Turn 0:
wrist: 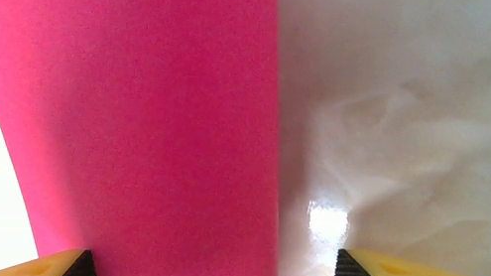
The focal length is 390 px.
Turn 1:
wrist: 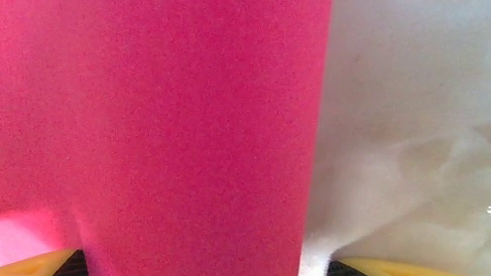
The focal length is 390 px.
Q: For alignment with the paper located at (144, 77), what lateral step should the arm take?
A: Something like 0.015 metres left.
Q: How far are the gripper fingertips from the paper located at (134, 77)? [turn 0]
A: That's about 0.050 metres.
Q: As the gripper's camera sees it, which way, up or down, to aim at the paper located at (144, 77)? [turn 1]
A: It's up.
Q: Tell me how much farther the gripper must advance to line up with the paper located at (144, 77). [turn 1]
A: 0.007 metres ahead.
